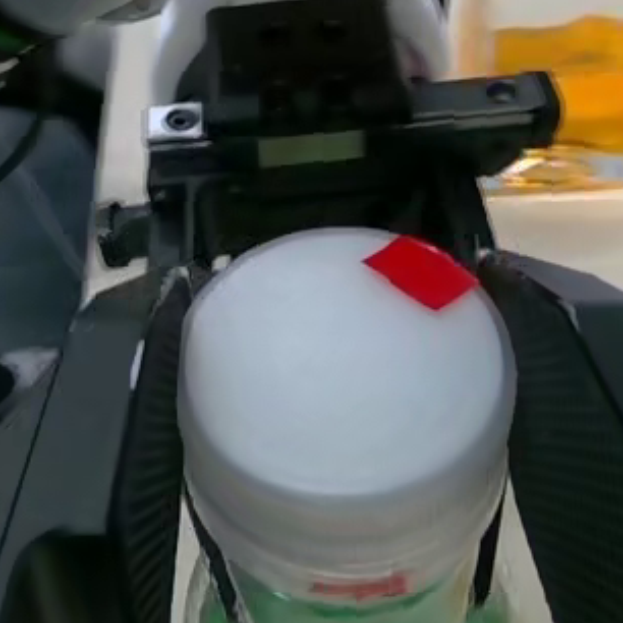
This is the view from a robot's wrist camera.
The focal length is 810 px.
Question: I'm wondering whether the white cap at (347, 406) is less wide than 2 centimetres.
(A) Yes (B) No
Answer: B

